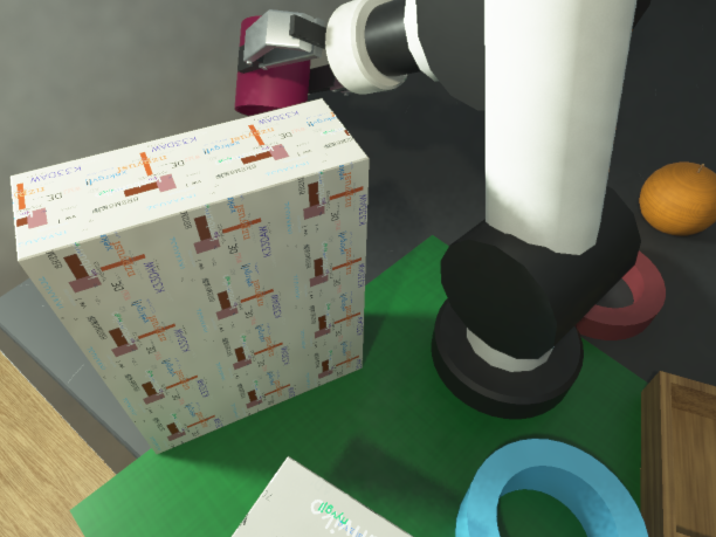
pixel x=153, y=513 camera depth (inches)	15.3
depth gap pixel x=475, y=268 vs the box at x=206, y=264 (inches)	2.3
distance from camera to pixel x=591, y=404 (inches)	17.6
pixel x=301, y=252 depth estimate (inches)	12.7
